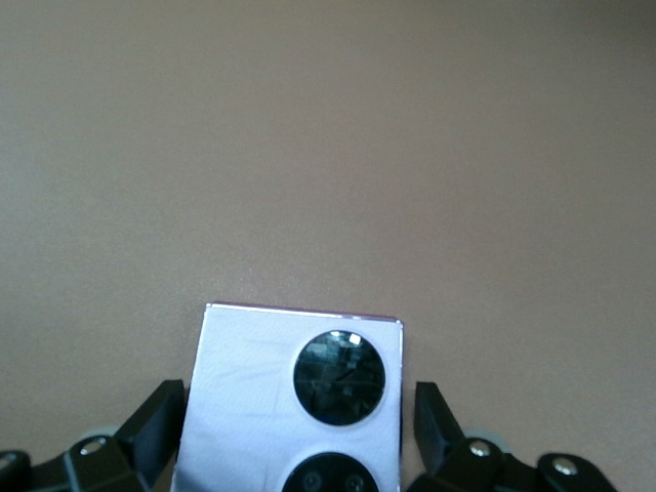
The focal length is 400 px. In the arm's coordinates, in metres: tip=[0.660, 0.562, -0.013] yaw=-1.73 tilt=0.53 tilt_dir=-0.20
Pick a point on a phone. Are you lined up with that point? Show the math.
Phone: pixel (293, 399)
Going straight down, the gripper lands at: (304, 391)
Error right in the picture ≈ -0.003 m
Error up in the picture ≈ -0.005 m
Picture right, in the arm's axes = (cos(yaw), sin(yaw)) = (cos(-1.73), sin(-1.73)) = (-0.159, -0.987)
Picture up, in the arm's axes = (-sin(yaw), cos(yaw)) = (0.987, -0.159)
Move = error right × picture right + error up × picture up = -0.003 × (-0.159, -0.987) + (-0.005) × (0.987, -0.159) = (-0.004, 0.004) m
Goal = tip + move = (0.660, 0.562) + (-0.004, 0.004) = (0.656, 0.566) m
Length of the move = √((-0.004)² + 0.004²) = 0.006 m
Lined up (within 0.02 m)? 0.006 < 0.02, so yes
